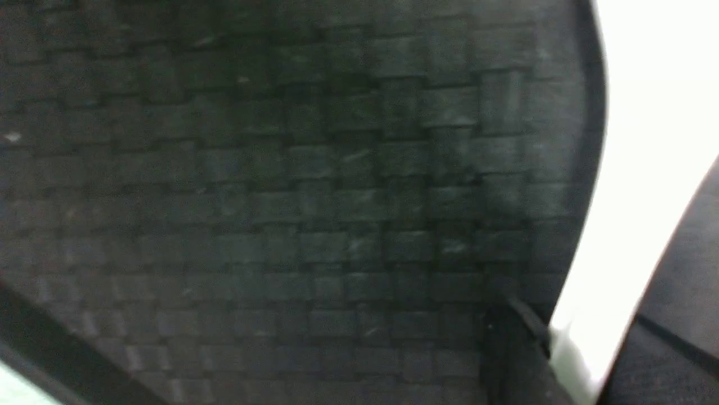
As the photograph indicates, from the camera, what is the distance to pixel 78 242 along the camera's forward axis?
0.427 ft

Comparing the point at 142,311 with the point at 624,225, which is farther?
the point at 142,311

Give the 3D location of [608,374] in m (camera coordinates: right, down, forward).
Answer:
(0.048, 0.033, 0.104)

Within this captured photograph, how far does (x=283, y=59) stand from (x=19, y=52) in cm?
6.2

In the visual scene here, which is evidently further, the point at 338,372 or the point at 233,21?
the point at 338,372

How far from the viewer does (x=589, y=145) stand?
0.350ft

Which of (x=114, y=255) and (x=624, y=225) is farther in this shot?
(x=114, y=255)

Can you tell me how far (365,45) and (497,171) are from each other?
3.9cm

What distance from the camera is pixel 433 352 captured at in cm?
12.8

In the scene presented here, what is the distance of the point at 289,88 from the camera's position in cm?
11.1

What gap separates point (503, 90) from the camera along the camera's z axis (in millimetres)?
105

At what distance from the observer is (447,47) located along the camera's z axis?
0.10 meters

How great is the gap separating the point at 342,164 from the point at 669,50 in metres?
0.07

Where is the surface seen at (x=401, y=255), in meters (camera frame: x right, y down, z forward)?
(0.008, 0.010, 0.120)

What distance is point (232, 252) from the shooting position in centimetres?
12.6

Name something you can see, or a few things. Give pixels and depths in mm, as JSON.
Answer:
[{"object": "handle", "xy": [646, 168], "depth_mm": 104}]

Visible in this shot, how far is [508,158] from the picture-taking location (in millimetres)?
110
